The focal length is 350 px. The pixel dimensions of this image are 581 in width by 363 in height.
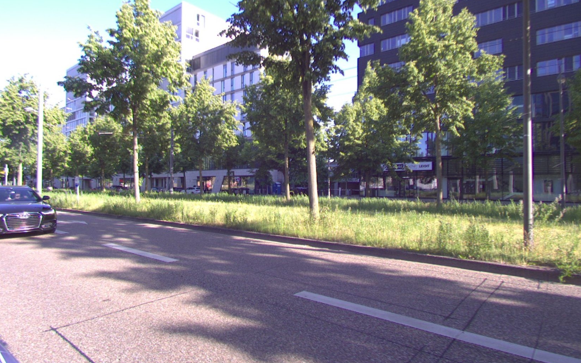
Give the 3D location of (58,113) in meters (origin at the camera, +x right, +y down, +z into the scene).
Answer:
(-20.14, -5.74, 29.86)

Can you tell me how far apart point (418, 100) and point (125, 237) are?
18.1m

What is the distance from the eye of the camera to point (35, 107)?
91.2 feet

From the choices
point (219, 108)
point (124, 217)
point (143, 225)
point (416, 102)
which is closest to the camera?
point (143, 225)

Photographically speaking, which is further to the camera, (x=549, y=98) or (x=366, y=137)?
(x=549, y=98)

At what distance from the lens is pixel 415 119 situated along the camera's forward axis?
21.5 m

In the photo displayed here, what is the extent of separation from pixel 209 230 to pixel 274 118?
13487 mm

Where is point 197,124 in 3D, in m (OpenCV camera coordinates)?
(-8.77, -5.24, 32.96)

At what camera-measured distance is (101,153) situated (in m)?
42.7

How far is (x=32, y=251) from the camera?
7928mm

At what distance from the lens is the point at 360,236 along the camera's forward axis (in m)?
8.10

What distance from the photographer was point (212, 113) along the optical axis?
30.6 m

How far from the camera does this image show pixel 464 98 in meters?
17.3

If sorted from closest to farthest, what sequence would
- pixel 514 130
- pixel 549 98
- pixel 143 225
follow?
1. pixel 143 225
2. pixel 514 130
3. pixel 549 98

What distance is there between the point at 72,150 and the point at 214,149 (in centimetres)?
3018

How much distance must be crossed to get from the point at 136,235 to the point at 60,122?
26123 mm

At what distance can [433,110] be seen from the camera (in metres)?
19.1

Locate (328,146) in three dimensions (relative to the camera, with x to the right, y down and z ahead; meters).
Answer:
(3.58, -3.17, 33.01)

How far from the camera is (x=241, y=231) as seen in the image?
396 inches

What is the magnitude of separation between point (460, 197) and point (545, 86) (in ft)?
44.3

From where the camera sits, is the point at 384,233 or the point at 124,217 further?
the point at 124,217

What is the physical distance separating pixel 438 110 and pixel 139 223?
1553 centimetres

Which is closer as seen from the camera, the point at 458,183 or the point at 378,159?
the point at 378,159
